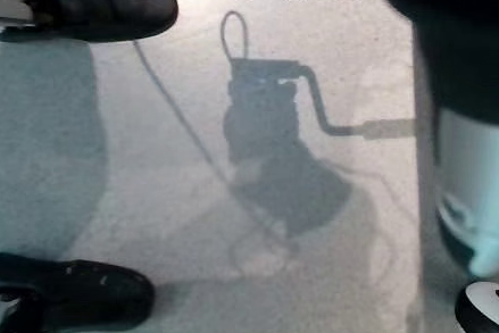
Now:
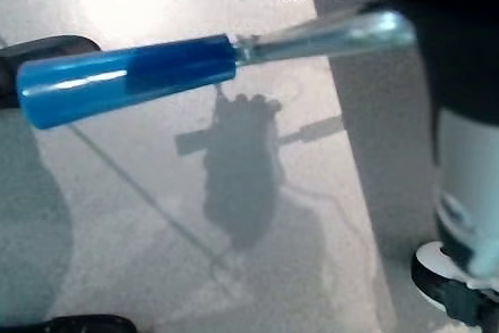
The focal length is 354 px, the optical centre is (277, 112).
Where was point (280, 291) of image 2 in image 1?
[306, 291]
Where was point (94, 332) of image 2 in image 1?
[113, 284]
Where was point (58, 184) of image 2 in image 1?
[108, 127]
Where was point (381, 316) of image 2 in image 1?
out of view
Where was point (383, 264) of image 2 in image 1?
[423, 291]
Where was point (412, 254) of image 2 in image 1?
[460, 288]
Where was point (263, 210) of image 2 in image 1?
[306, 202]
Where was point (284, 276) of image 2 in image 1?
[314, 277]
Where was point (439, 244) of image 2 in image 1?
[494, 286]
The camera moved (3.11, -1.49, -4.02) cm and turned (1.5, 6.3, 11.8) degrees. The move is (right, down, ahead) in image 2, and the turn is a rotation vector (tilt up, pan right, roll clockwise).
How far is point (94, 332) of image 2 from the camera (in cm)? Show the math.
In image 1: (113, 284)
Lens distortion: small
Corrected for the turn = (113, 284) rotated by (-1.5, -6.3, -11.8) degrees = (104, 342)
Shift in x = 104 − 94 = 10 px
Pixels from centre = 104 − 277 = -173 px
Depth = (focal length × move right − pixels from centre × move ahead) / shift = (354 × 3.11 − (-173) × (-4.02)) / 10 = (1100.94 − 695.46) / 10 = 405.48 / 10 = 40.5 cm
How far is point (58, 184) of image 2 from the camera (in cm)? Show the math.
In image 1: (108, 127)
Lens distortion: small
Corrected for the turn = (108, 127) rotated by (-1.5, -6.3, -11.8) degrees = (65, 178)
Shift in x = 65 − 58 = 7 px, too small to triangulate
Estimated depth ≈ 42.4 cm
